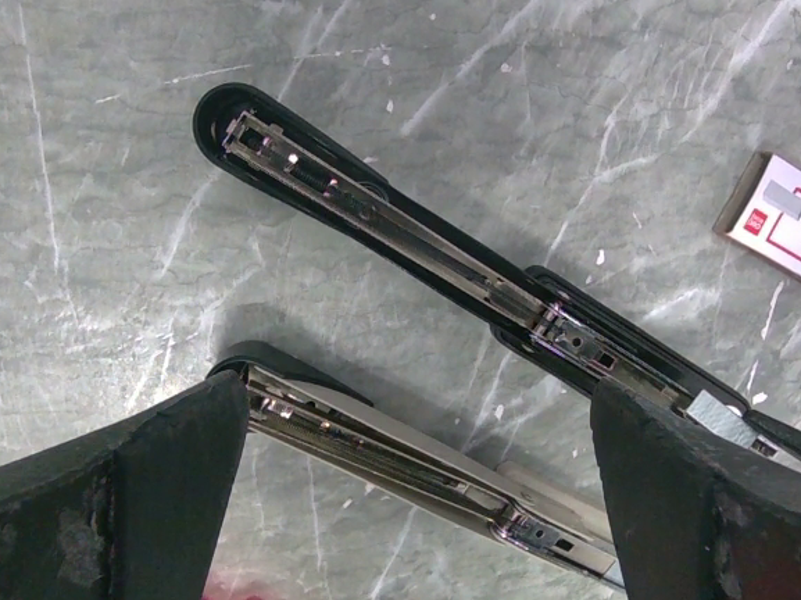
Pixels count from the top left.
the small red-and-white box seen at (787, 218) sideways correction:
right: 16.0 cm
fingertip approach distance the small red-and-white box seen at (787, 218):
12.1 cm
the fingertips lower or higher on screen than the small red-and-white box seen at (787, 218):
lower
